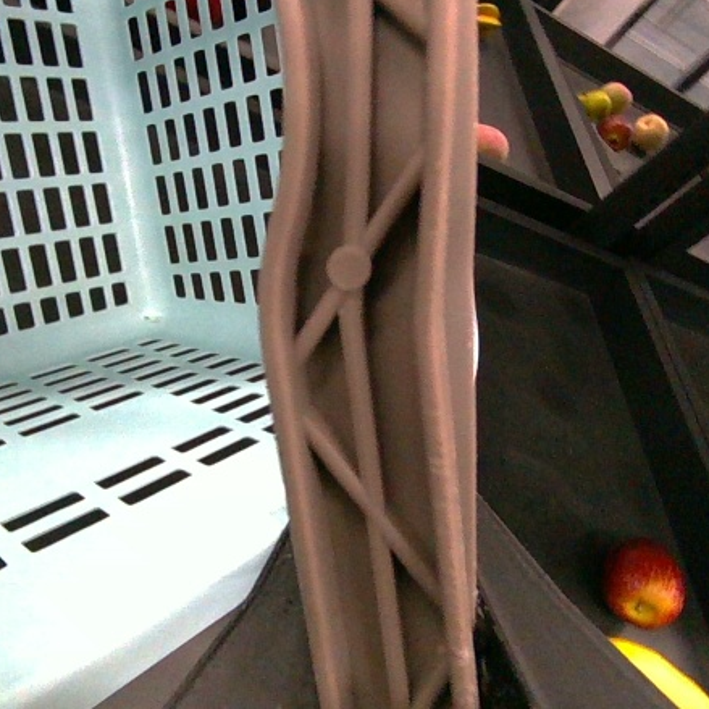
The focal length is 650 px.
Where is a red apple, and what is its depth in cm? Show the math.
Position in the image: (646, 591)
Endpoints: (604, 583), (685, 583)
Apparent size = 685 − 604 = 81 px
Actual size ≈ 8.2 cm
Depth = focal length × actual size / apparent size = 650 × 8.2 / 81 = 65.8 cm
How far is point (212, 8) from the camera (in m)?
0.350
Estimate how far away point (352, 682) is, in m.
0.068
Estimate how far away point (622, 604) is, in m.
0.632
